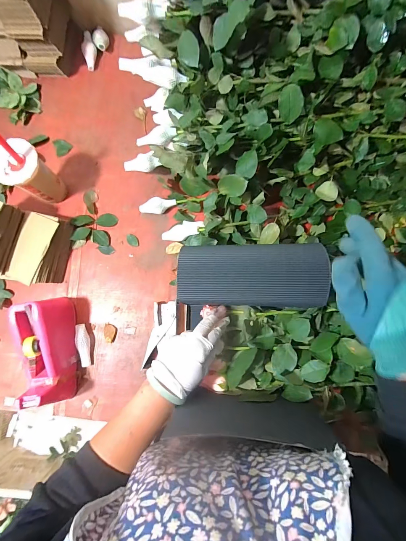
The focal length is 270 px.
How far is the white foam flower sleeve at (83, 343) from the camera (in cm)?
57.2
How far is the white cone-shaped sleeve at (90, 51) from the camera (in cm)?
66.2
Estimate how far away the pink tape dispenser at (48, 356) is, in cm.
53.5
